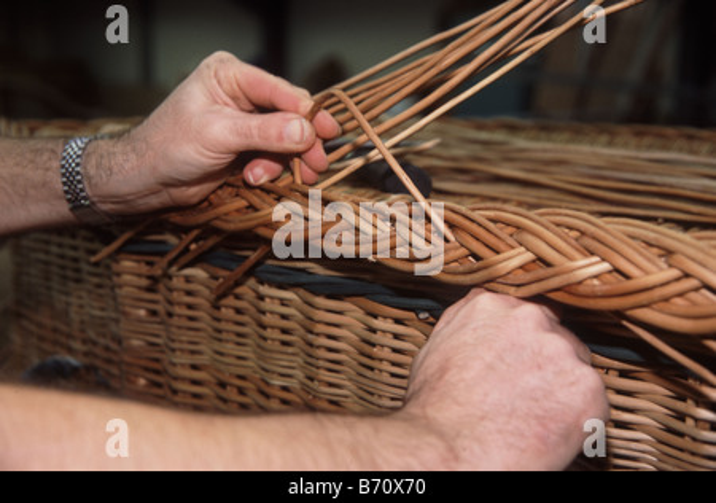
What's the camera depth reading for the wristwatch in inches? 26.4
What is the depth value of the surface at (303, 109) in inches? 23.6
What's the spatial distance between the wristwatch seen at (78, 183) and the surface at (167, 190) in inches? 3.4
In this picture, how far from the camera is the surface at (167, 190) in inches? 24.7
I'd like to know the distance between the surface at (303, 109) and the surface at (188, 188). (in inches) 3.7
How far away does the surface at (314, 292) sit from the point where this was shot in inches? 23.5
